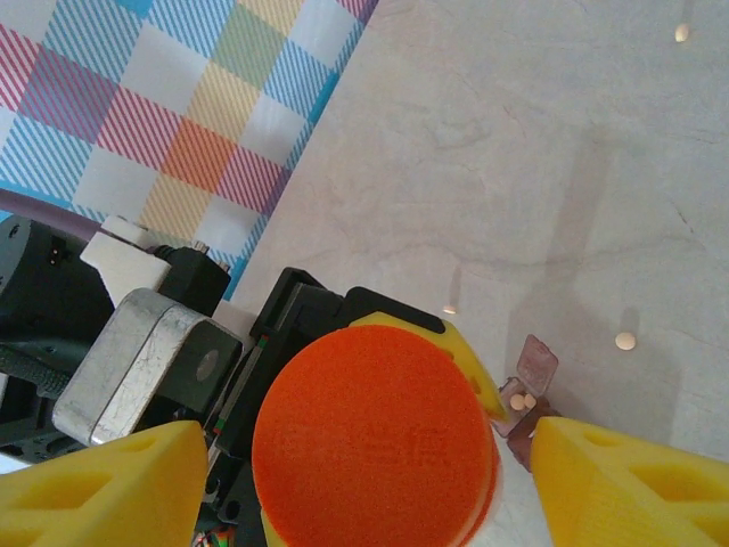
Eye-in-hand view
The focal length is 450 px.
Input: Quick one: depth of pixel (342, 280)?
Output: 20.9 inches.
Input: Is pixel (623, 74) farther from the camera than pixel (163, 29), or is it the other way around?
Output: Pixel (163, 29).
Input: camera to pixel (706, 256) distance pls
Output: 10.8 inches.
Input: Tell me how far it is between pixel (706, 256) and pixel (342, 92).
Output: 20.2 inches.
